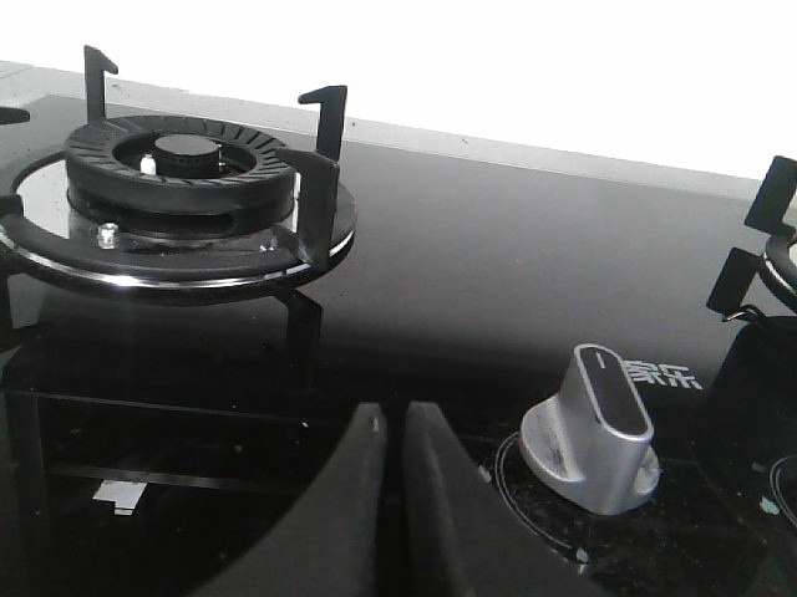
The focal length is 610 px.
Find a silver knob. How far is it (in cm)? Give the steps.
Pixel: (595, 428)
Opposite edges: (558, 494), (637, 390)
Apparent span = sqrt((637 - 558)^2 + (494 - 390)^2) = 131 px
True span: about 3.8 cm
Distance from the camera = focal length * true span / apparent span = 610 * 3.8 / 131 = 17.7 cm
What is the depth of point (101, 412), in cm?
19.5
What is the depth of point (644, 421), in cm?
16.7
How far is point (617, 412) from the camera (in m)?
0.17
